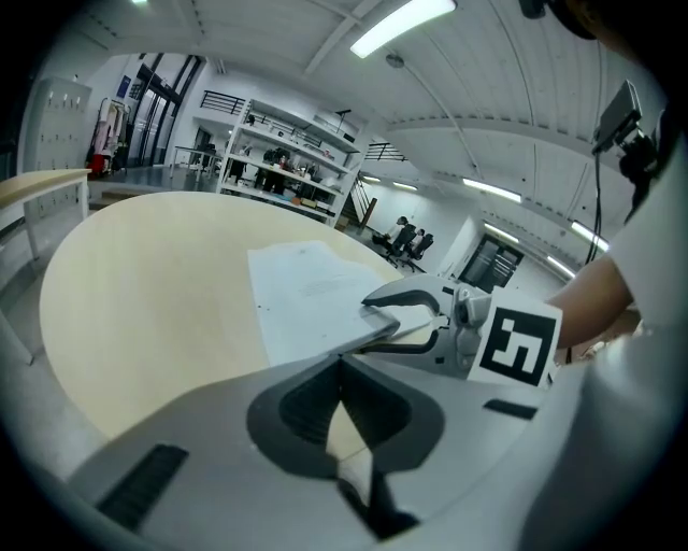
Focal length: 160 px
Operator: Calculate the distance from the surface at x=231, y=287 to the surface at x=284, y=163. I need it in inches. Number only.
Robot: 101.2
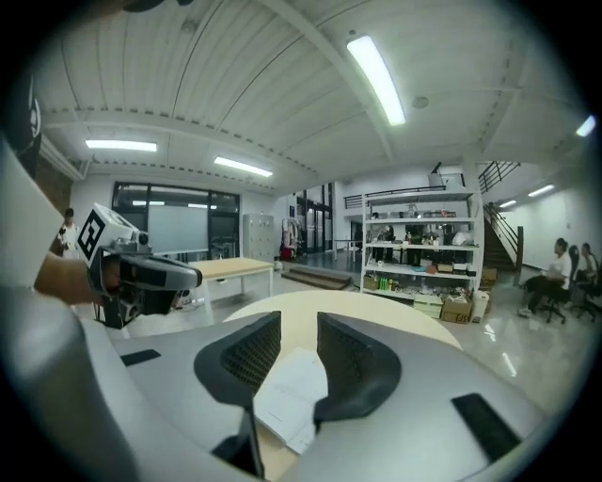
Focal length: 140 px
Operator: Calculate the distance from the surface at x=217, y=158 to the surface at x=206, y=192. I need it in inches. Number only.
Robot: 83.8
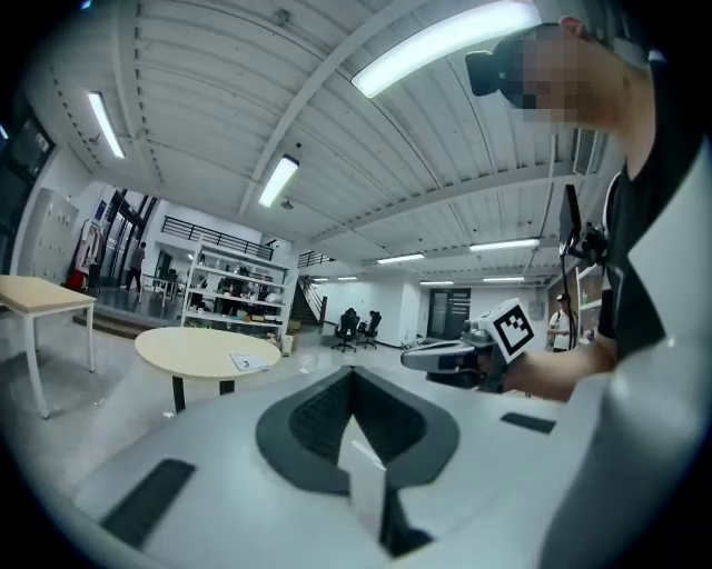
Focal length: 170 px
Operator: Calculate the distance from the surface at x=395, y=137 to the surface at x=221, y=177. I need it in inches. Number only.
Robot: 107.1
